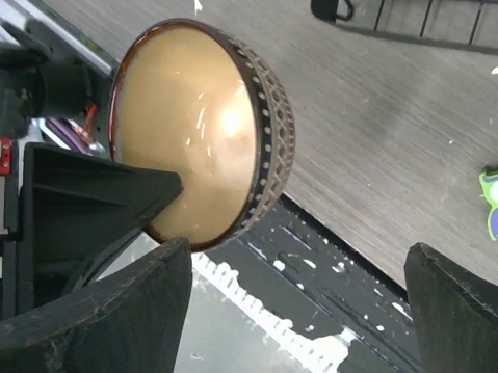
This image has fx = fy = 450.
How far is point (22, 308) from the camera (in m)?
0.171
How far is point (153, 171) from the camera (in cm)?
25.0
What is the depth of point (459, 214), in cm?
36.9
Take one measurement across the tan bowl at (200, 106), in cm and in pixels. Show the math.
True size ≈ 10.9 cm
Edge pixels: (154, 26), (246, 230)
Size in pixels = √((246 − 154)² + (230 − 26)²) = 224 px
